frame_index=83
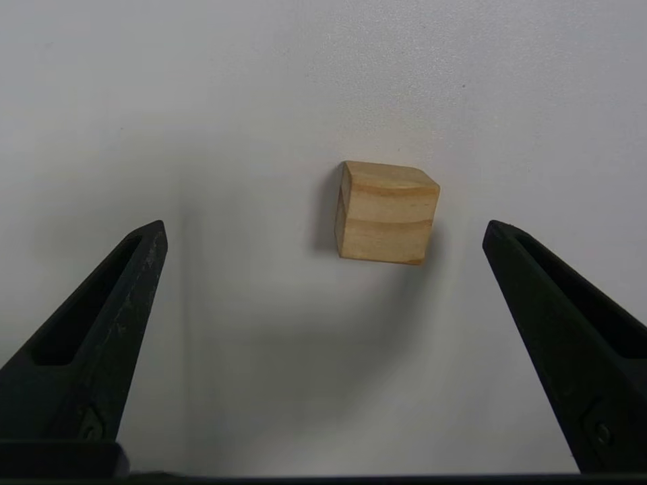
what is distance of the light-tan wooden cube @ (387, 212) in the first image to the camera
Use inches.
4.9 inches
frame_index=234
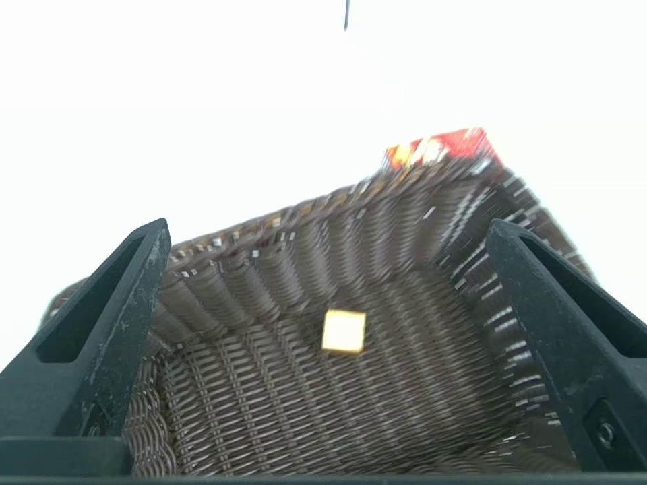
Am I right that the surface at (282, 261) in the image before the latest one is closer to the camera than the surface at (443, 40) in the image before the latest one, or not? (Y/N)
N
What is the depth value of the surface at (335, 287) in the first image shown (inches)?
6.3 inches
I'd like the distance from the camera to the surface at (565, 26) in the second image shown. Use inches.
16.8 inches
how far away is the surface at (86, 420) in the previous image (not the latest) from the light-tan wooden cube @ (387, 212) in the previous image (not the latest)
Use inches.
3.5 inches
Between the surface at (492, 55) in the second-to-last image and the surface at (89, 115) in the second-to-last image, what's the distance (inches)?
4.9 inches
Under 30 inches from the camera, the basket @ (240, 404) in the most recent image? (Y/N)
Y
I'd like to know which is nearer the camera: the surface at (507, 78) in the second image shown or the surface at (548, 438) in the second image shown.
the surface at (548, 438) in the second image shown
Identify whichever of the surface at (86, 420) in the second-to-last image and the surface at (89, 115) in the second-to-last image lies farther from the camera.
the surface at (89, 115) in the second-to-last image
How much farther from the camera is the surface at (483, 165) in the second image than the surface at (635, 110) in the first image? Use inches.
5.2 inches
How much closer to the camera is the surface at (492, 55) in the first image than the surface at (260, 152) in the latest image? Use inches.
9.7 inches
